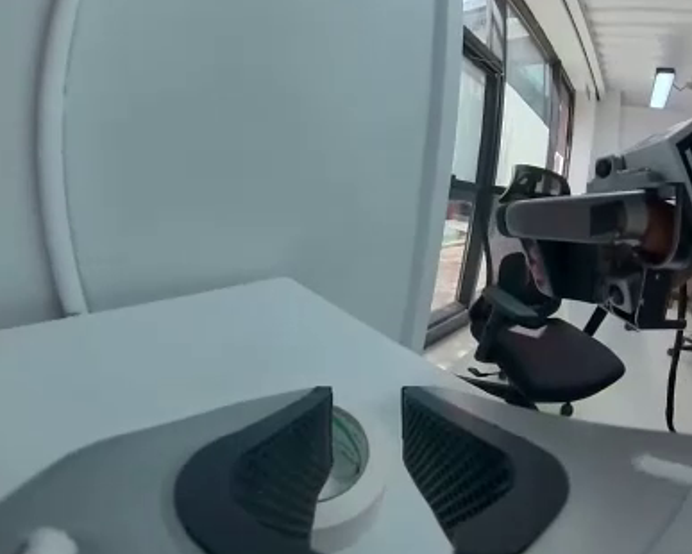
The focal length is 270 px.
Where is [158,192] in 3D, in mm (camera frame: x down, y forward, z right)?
(-141, 405, -326)

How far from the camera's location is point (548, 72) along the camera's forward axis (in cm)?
195.3

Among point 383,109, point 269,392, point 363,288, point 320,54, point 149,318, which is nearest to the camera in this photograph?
point 269,392

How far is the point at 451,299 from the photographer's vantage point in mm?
1938

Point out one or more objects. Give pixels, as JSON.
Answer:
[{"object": "roll", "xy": [351, 460]}]

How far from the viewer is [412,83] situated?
2.103ft

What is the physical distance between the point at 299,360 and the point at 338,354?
0.05 m

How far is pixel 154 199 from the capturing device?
40.5cm

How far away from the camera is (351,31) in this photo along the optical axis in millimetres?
487

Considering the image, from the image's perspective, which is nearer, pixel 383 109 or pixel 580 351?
pixel 383 109

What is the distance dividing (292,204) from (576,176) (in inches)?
163.85

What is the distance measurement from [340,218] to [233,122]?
32.7 centimetres

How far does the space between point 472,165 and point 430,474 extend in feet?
5.92

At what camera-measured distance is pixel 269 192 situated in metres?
0.53

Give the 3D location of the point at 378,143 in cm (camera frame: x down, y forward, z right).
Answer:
(-34.5, 64.7, 8.1)

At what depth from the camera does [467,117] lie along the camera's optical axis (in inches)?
53.21

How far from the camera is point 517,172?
3.023 ft

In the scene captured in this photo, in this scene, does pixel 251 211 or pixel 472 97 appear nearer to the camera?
pixel 251 211
